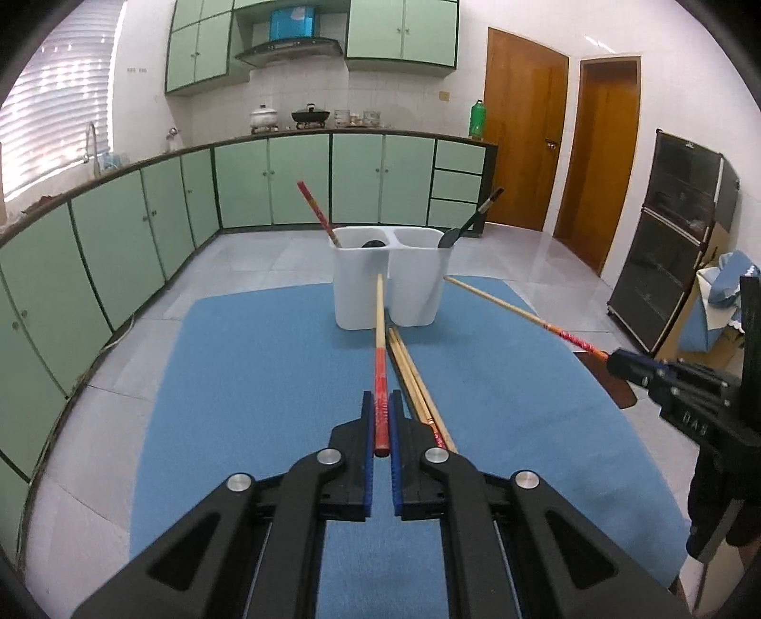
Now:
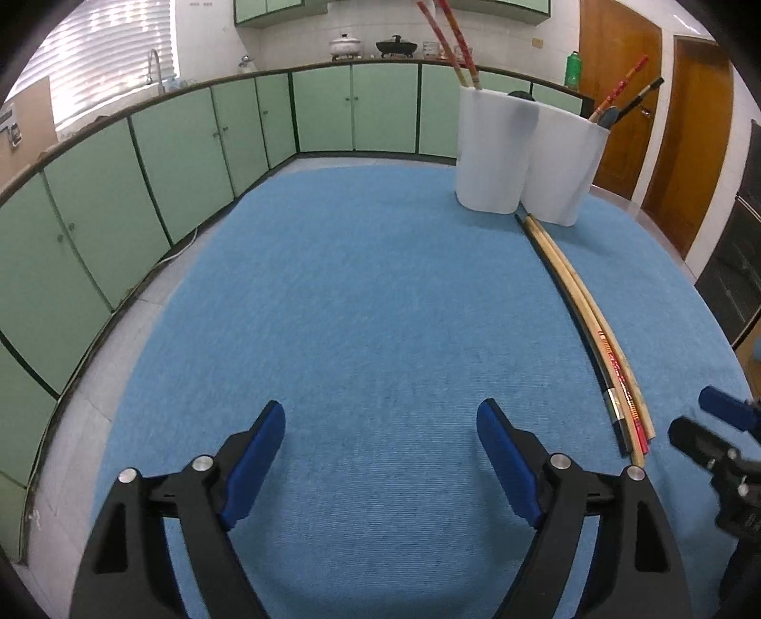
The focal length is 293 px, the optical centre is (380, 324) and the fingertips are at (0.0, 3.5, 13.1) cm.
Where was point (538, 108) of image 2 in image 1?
[388, 251]
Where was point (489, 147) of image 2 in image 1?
[351, 287]
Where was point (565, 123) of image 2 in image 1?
[411, 254]
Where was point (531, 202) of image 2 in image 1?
[396, 309]
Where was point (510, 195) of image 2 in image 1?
[373, 314]
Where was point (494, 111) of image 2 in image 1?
[353, 260]
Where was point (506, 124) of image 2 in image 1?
[364, 267]
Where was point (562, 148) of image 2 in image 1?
[412, 271]
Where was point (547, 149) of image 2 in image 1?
[399, 275]
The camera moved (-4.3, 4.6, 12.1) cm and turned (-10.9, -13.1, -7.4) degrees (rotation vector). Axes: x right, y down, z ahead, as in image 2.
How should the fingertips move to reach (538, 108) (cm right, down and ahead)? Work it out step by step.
In image 1: (388, 251)
Lens distortion: too large to triangulate
Depth ≈ 16.7 cm
Right of the camera ≈ 13.2 cm
Down from the camera ≈ -17.9 cm
Offset = (right, down, depth) - fingertips = (13.2, -17.9, 16.7) - (0.0, 3.5, 13.1) = (13.2, -21.4, 3.6) cm
Between the fingers? no
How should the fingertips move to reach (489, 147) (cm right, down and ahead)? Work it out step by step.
In image 1: (351, 287)
Lens distortion: too large to triangulate
Depth ≈ 20.8 cm
Right of the camera ≈ 9.4 cm
Down from the camera ≈ -15.4 cm
Offset = (right, down, depth) - fingertips = (9.4, -15.4, 20.8) - (0.0, 3.5, 13.1) = (9.4, -18.9, 7.7) cm
Between the fingers? no
